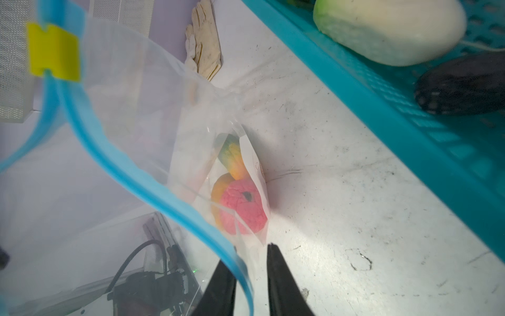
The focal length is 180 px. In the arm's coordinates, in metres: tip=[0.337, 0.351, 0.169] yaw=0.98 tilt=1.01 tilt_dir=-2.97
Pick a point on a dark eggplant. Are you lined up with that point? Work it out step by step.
Dark eggplant: pixel (448, 86)
Going straight down, the gripper lands at: (347, 220)
Gap right in the image ≈ 0.087 m
Gap up in the image ≈ 0.095 m
Image right, in the arm's axes = (cos(yaw), sin(yaw)) = (cos(0.98), sin(0.98)) = (0.557, 0.830)
Image up, in the arm's axes = (-sin(yaw), cos(yaw)) = (-0.830, 0.557)
Move = gap right × image right + gap up × image up = 0.087 × (0.557, 0.830) + 0.095 × (-0.830, 0.557) = (-0.030, 0.125) m
Target = tip + move = (0.337, 0.351) + (-0.030, 0.125) = (0.307, 0.476) m
Length of the move = √((-0.030)² + 0.125²) = 0.129 m
Lined up (within 0.02 m)? 0.129 ≥ 0.02, so no
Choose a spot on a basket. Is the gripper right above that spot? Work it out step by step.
Basket: pixel (383, 103)
Going straight down, the gripper lands at: (347, 220)
Gap right in the image ≈ 0.060 m
Gap up in the image ≈ 0.072 m
Image right, in the arm's axes = (cos(yaw), sin(yaw)) = (cos(0.98), sin(0.98)) = (0.557, 0.830)
Image up, in the arm's axes = (-sin(yaw), cos(yaw)) = (-0.830, 0.557)
Move = gap right × image right + gap up × image up = 0.060 × (0.557, 0.830) + 0.072 × (-0.830, 0.557) = (-0.026, 0.090) m
Target = tip + move = (0.337, 0.351) + (-0.026, 0.090) = (0.311, 0.441) m
Length of the move = √((-0.026)² + 0.090²) = 0.094 m
Lined up (within 0.02 m)? 0.094 ≥ 0.02, so no
